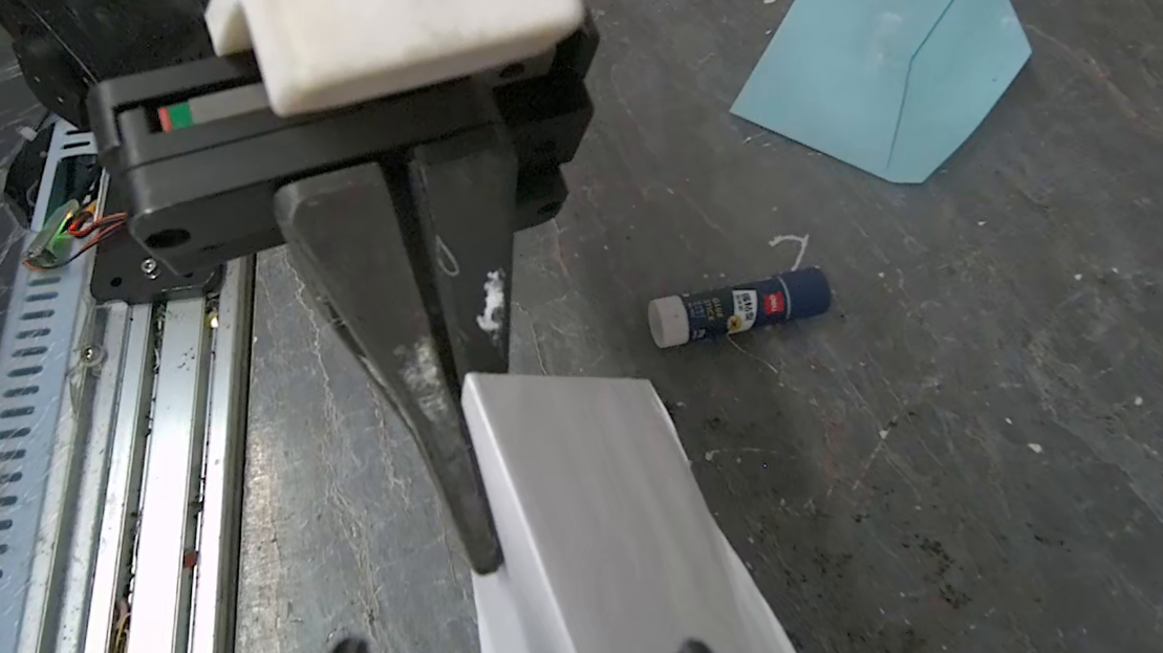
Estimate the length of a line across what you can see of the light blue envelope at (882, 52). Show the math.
True size ≈ 15.3 cm
Edge pixels: (794, 1), (986, 113)
Size in pixels = √((986 - 794)² + (113 - 1)²) = 222 px
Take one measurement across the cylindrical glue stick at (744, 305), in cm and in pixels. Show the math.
True size ≈ 10.2 cm
Edge pixels: (649, 325), (829, 288)
Size in pixels = √((829 - 649)² + (325 - 288)²) = 184 px
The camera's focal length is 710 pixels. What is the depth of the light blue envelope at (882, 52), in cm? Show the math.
Distance from the camera = focal length · true size / size in pixels = 710 · 15.3 / 222 = 48.9 cm
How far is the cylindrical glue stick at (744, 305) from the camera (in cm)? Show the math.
Distance from the camera = focal length · true size / size in pixels = 710 · 10.2 / 184 = 39.4 cm
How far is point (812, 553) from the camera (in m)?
0.343
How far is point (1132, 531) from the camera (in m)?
0.349
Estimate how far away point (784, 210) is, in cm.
44.2
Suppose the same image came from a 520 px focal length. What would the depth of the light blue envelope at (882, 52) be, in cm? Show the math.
Distance from the camera = focal length · true size / size in pixels = 520 · 15.3 / 222 = 35.8 cm
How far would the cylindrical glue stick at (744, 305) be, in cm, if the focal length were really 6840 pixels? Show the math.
Distance from the camera = focal length · true size / size in pixels = 6840 · 10.2 / 184 = 379.2 cm
